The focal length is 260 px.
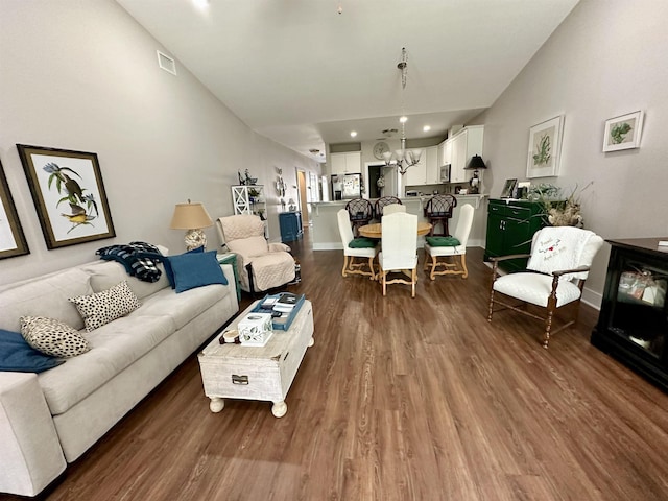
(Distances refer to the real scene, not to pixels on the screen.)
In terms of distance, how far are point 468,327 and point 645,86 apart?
2471 mm

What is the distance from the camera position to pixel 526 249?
11.0 ft

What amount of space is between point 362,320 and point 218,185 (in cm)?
333

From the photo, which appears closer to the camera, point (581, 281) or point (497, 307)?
point (581, 281)

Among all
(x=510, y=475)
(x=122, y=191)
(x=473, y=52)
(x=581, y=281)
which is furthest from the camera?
(x=473, y=52)

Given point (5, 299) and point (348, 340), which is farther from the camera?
point (348, 340)

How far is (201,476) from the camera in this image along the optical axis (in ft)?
4.15

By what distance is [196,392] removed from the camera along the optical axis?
1.82m

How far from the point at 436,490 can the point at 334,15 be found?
4.10m

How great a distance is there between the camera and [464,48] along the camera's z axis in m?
3.40

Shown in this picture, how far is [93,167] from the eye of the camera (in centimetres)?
238

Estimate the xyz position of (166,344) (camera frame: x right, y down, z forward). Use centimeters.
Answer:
(-121, 68, 188)

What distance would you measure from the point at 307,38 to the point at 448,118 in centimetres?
359

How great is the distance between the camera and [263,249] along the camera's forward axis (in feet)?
12.4

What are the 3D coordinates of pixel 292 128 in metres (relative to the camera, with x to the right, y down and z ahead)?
(-0.93, -2.73, 5.88)

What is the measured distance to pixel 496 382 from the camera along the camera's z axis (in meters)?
1.76

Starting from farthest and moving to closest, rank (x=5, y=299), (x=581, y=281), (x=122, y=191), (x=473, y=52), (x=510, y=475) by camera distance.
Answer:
1. (x=473, y=52)
2. (x=122, y=191)
3. (x=581, y=281)
4. (x=5, y=299)
5. (x=510, y=475)

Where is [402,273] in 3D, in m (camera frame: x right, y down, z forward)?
(1.04, 0.36, 4.00)

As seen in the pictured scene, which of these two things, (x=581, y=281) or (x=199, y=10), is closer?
(x=581, y=281)

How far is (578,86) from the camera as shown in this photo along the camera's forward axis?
282 cm

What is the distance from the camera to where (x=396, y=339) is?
7.60 feet

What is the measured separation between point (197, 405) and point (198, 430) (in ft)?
0.71

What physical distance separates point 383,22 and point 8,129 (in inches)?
139
